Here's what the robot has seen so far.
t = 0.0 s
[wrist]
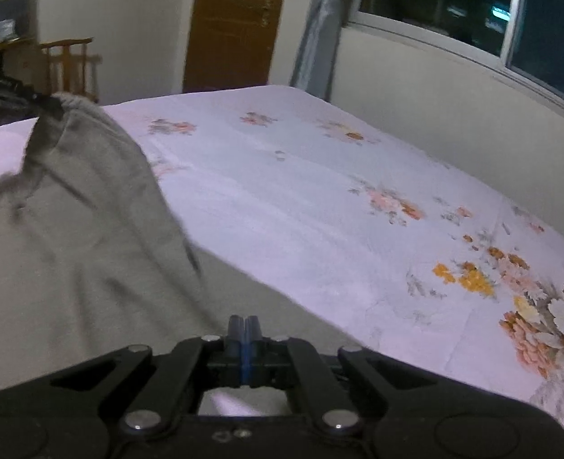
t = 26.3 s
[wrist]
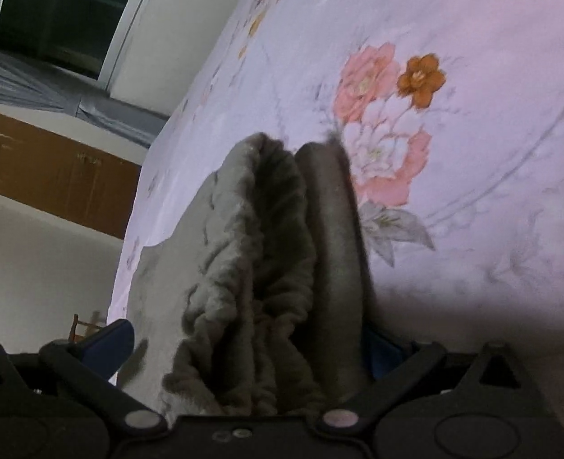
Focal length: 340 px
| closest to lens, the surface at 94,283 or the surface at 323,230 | surface at 323,230 |
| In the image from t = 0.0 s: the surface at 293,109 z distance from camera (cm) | 108.4 |
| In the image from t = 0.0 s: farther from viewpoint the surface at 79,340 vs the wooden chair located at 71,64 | wooden chair located at 71,64 |
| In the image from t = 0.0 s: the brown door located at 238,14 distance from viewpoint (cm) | 186.0 |
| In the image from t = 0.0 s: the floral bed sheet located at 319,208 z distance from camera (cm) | 52.8 |
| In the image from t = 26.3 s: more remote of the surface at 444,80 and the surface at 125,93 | surface at 125,93 |
